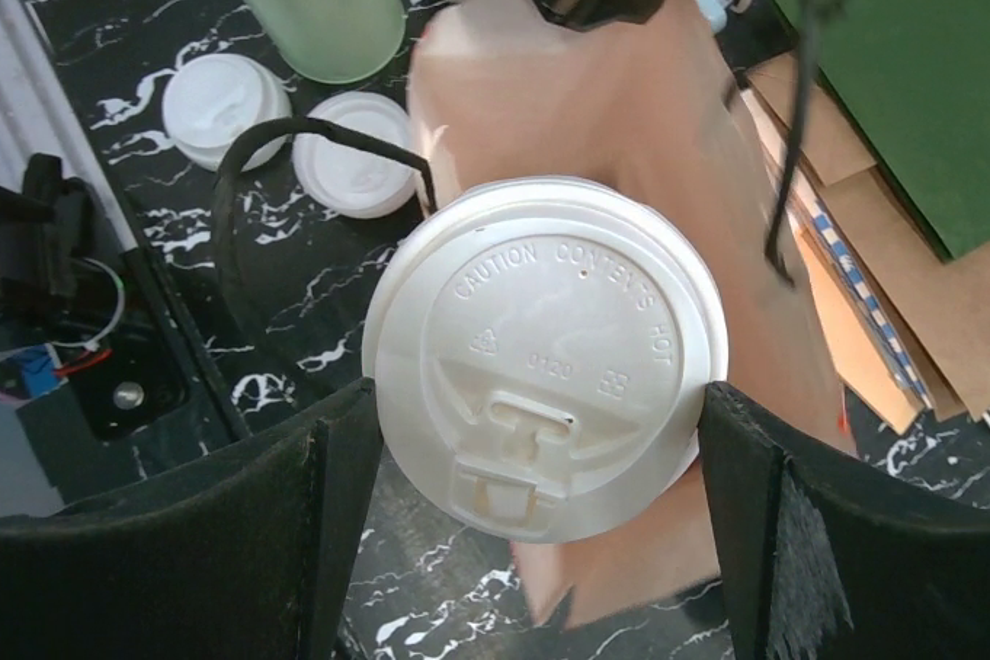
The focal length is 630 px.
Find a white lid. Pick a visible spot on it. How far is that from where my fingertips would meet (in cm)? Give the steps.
Where the fingertips would meet: at (539, 392), depth ≈ 14.9 cm
White lid: at (542, 339), depth ≈ 14.0 cm
Forward = object depth - fingertip depth = 14.0 - 14.9 = -0.9 cm
Right of the fingertips ≈ 0.1 cm
Down from the fingertips ≈ -1.3 cm
Straight-line distance = √(forward² + right² + down²) = √((-0.9)² + 0.1² + (-1.3)²) = 1.6 cm
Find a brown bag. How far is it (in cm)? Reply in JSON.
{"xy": [531, 71], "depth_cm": 24.5}
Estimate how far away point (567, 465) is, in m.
0.15
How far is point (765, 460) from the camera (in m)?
0.10
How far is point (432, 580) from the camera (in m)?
0.45
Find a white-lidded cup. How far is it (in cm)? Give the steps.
Position in the image: (226, 93)
Edges: (172, 137), (266, 68)
Span in pixels = √((266 - 172)² + (137 - 68)²) = 117 px
Physical span ≈ 8.6 cm
Depth = focal length · physical span / span in pixels = 630 · 8.6 / 117 = 46.3 cm
